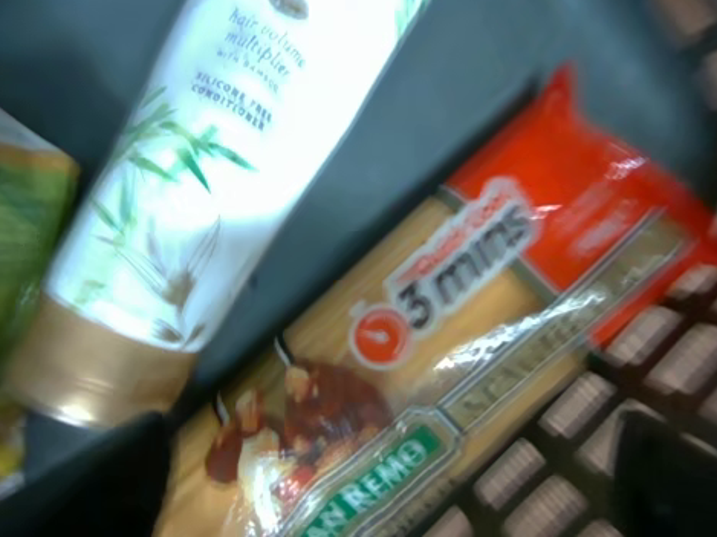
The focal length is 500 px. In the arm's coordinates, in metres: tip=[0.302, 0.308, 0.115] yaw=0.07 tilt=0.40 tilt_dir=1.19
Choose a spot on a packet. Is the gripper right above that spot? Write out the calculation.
Packet: at (398, 383)
Where the gripper would land: (345, 349)
Gap right in the image ~ 0.016 m
Gap up in the image ~ -0.010 m
Image right, in the arm's axes = (cos(yaw), sin(yaw)) = (cos(0.07), sin(0.07)) = (0.998, 0.070)
Image up, in the arm's axes = (-sin(yaw), cos(yaw)) = (-0.070, 0.998)
Move = gap right * image right + gap up * image up = 0.016 * (0.998, 0.070) + (-0.010) * (-0.070, 0.998) = (0.017, -0.009) m
Target = tip + move = (0.302, 0.308) + (0.017, -0.009) = (0.319, 0.299) m
Length of the move = sqrt(0.017**2 + (-0.009)**2) = 0.019 m
Lined up (within 0.02 m)? 0.019 < 0.02, so yes
